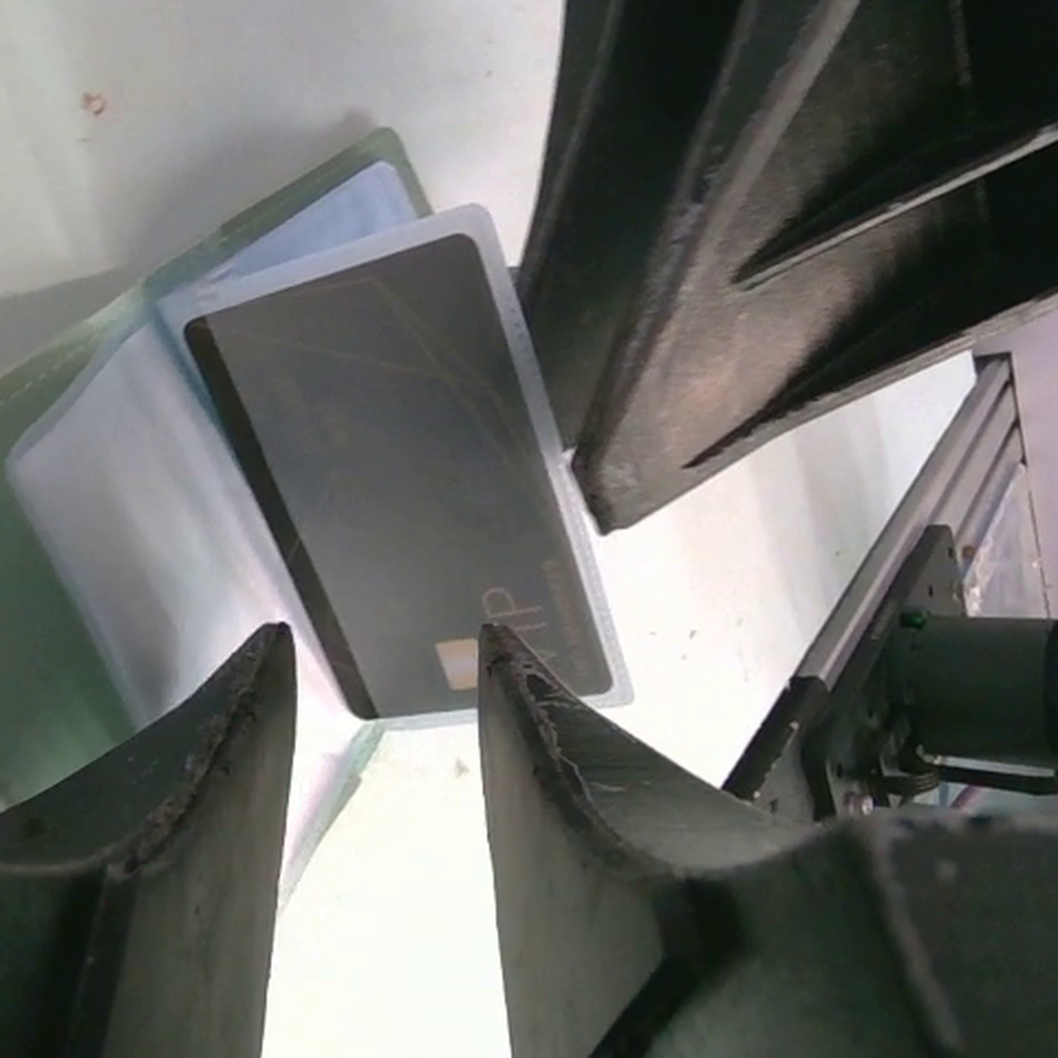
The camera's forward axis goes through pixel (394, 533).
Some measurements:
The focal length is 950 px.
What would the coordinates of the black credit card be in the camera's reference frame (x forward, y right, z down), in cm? [15.8, -0.6, -2.6]
